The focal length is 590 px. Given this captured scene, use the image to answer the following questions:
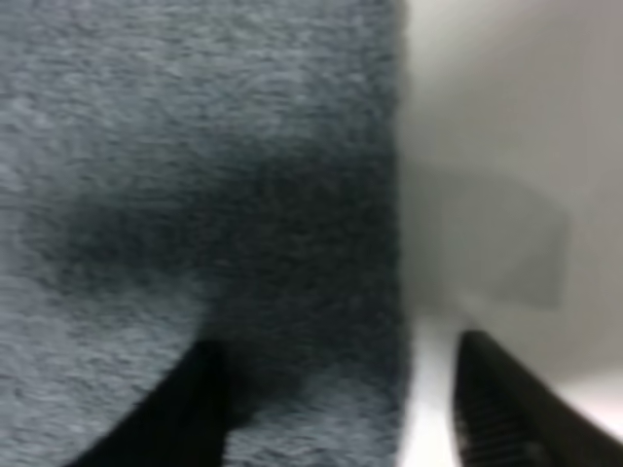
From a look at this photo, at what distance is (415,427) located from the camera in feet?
0.403

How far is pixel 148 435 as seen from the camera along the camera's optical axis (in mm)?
88

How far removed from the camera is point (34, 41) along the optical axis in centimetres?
11.0

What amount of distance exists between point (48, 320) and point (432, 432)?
0.083m

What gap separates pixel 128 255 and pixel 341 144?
0.156ft

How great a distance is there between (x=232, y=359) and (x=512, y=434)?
0.053 meters

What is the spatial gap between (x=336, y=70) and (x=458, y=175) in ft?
0.097

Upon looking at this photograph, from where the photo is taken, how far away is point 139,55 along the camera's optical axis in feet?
0.358

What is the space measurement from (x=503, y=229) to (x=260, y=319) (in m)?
0.050

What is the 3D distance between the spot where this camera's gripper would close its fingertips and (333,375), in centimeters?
0.4

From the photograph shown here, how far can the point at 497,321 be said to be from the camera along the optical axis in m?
0.116

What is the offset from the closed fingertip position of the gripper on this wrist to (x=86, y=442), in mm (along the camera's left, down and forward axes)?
(53, 14, 4)

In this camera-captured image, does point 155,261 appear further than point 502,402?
Yes

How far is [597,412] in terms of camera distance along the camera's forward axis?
121mm

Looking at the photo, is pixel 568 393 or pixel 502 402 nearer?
pixel 502 402

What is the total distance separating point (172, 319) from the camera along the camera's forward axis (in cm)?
12.0

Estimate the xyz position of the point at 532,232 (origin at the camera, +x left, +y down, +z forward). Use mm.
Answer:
(-41, -1, 111)

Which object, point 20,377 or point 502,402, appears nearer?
point 502,402

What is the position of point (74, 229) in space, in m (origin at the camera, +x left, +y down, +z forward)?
(0.048, -0.002, 0.118)

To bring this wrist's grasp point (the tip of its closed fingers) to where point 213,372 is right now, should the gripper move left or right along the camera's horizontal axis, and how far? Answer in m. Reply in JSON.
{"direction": "left", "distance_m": 0.022}

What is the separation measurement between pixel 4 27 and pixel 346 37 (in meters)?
0.063

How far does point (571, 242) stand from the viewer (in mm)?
111

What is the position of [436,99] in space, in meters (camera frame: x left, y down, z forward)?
(-0.022, -0.025, 0.107)

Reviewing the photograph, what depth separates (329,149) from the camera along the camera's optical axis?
110 millimetres
